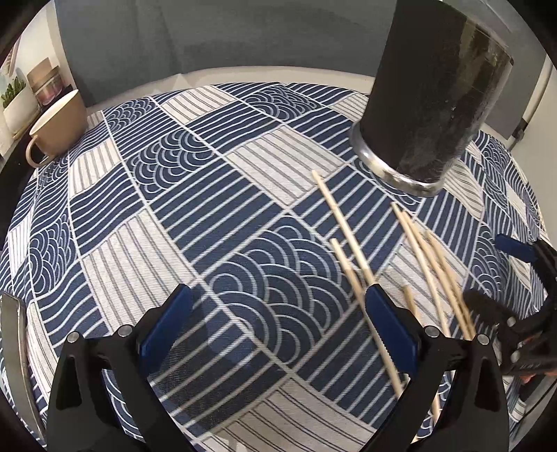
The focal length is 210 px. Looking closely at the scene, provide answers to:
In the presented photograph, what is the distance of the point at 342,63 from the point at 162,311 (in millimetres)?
407

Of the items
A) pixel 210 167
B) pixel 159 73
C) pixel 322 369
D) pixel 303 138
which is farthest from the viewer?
pixel 159 73

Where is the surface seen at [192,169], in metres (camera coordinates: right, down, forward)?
(-0.070, -0.047, 0.163)

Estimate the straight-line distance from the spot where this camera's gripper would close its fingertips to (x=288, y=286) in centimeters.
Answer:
1.1

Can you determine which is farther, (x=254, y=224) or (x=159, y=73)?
(x=159, y=73)

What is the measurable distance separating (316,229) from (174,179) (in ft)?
0.385

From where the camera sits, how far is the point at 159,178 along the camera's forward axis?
15.7 cm

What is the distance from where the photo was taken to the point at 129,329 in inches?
2.48

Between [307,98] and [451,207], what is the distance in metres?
0.209

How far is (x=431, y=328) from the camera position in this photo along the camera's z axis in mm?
63

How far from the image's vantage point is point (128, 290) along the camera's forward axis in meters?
0.110

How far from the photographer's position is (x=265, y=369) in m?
0.097

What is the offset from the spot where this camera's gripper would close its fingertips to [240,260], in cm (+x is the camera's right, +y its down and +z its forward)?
(-2.3, -1.4, -0.3)

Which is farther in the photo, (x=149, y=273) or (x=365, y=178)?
(x=365, y=178)

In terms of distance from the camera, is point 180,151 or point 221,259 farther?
point 180,151

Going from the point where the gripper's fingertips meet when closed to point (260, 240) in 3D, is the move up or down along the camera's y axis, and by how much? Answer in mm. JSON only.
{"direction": "up", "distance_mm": 26}

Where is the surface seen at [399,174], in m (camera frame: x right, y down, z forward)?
(0.107, -0.046, 0.164)

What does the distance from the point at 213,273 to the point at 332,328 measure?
7.7cm

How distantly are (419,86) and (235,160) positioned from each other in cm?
15.6

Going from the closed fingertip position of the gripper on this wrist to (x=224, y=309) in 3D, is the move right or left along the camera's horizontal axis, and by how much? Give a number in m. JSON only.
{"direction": "left", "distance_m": 0.030}

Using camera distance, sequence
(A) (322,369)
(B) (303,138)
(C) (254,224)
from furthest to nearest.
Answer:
(B) (303,138), (C) (254,224), (A) (322,369)

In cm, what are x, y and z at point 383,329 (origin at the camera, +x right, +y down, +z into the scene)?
(5.0, 4.9, 8.5)

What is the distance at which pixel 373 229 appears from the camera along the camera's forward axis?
0.475 ft

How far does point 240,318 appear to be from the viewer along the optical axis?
0.111 metres

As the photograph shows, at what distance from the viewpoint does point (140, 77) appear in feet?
0.823

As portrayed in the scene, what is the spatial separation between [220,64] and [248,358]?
0.386 m

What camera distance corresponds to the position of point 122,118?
0.682 ft
